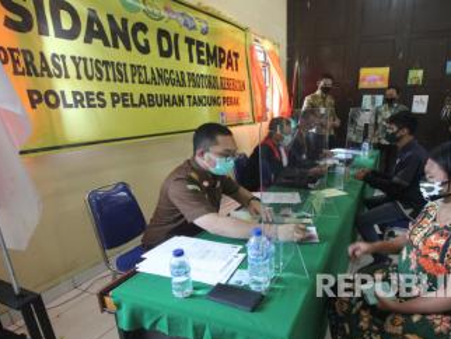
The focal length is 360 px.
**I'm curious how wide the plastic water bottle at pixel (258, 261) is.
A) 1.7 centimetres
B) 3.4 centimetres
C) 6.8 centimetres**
C

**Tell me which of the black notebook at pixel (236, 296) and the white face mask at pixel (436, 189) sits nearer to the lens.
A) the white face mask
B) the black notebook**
B

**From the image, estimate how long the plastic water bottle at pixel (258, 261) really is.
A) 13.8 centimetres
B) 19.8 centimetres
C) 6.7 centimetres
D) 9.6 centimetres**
B

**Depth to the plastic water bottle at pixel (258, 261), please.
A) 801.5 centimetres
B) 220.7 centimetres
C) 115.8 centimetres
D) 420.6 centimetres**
C

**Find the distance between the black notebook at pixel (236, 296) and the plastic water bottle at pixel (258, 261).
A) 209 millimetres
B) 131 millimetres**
B

